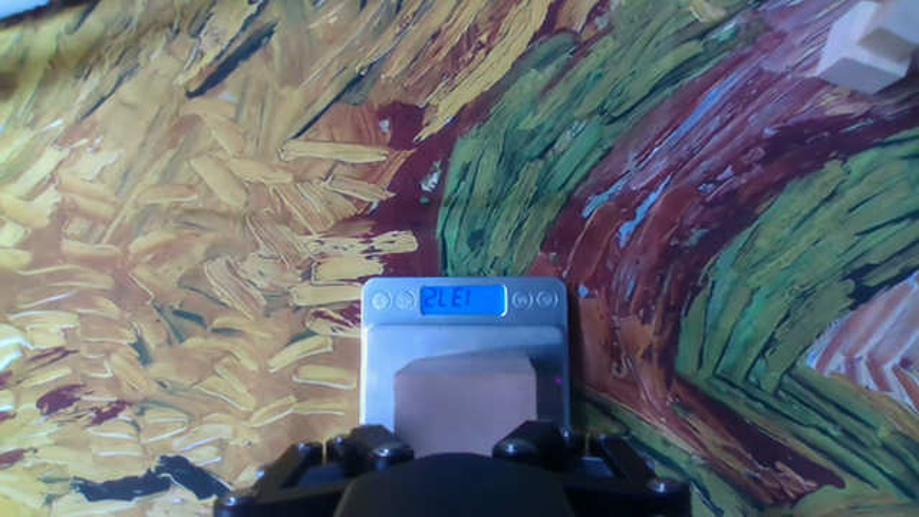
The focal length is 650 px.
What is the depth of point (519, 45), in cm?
34.3
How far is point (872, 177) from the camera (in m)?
0.33
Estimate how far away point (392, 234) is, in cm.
33.9
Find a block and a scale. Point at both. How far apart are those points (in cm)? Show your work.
Block: pixel (853, 66), depth ≈ 30.9 cm
Scale: pixel (490, 322), depth ≈ 32.2 cm
Gap in the image plane ≈ 21.1 cm
Depth gap = 32.2 - 30.9 = 1.3 cm
Straight-line distance = √(gap in the image plane² + depth gap²) = √(21.1² + 1.3²) = 21.1 cm
